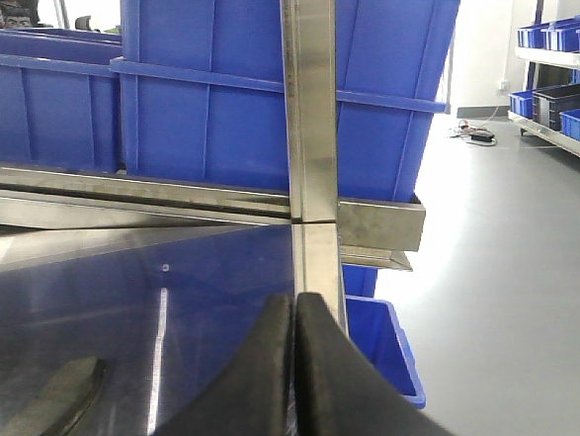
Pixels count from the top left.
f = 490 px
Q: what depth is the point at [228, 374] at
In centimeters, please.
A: 8.4 centimeters.
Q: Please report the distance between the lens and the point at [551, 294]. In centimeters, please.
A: 212.1 centimeters.
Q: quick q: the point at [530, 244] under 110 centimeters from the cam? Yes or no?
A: No.
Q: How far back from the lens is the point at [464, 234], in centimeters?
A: 269.5 centimeters.
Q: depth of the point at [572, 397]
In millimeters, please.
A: 1569 millimeters.
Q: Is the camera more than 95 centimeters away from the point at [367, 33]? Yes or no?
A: No.
